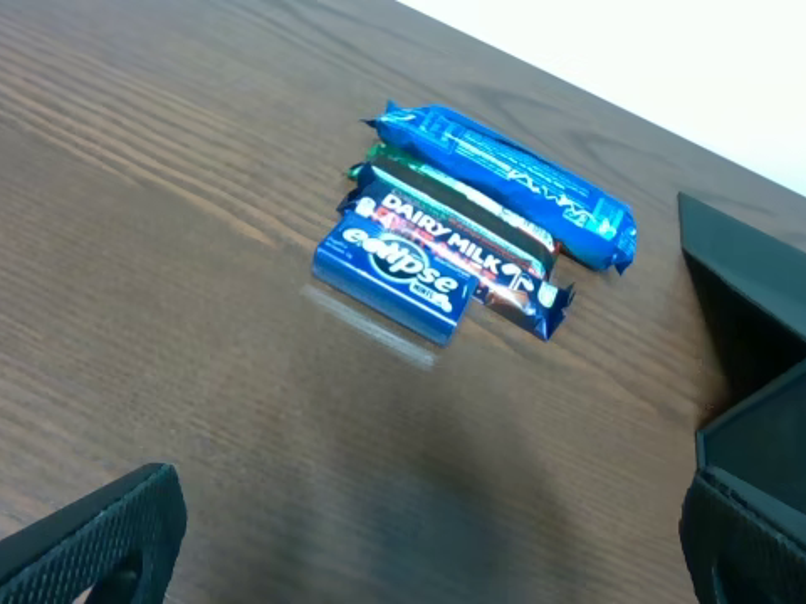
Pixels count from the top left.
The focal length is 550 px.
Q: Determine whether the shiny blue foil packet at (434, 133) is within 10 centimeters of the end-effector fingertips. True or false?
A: False.
